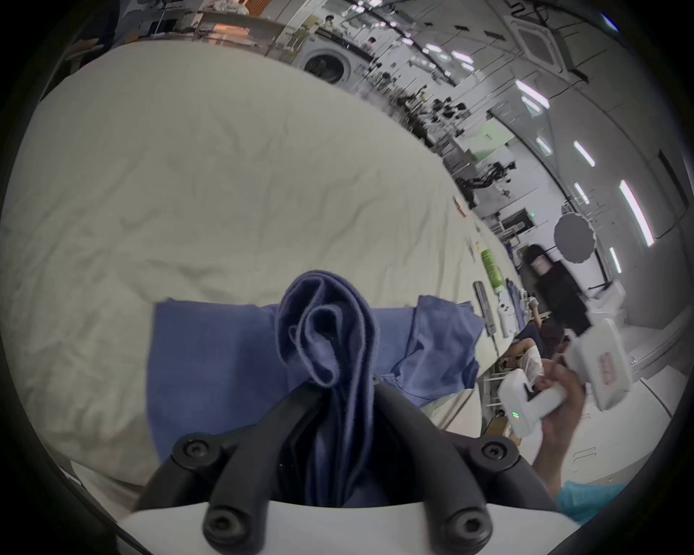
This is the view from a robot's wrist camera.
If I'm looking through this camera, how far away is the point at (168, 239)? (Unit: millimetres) 138
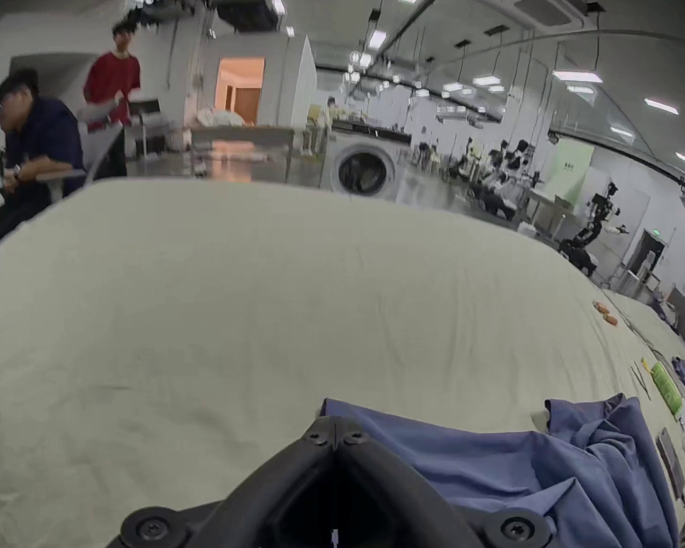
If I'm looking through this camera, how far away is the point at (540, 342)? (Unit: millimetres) 363
